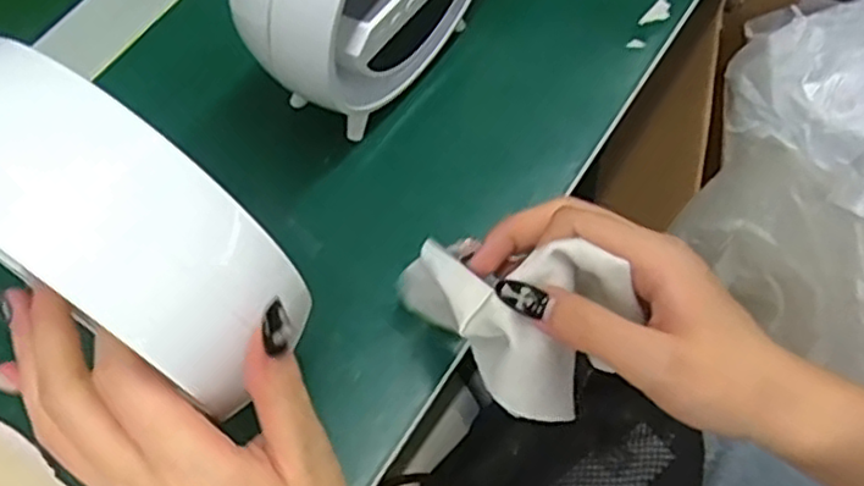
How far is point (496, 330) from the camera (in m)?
0.289
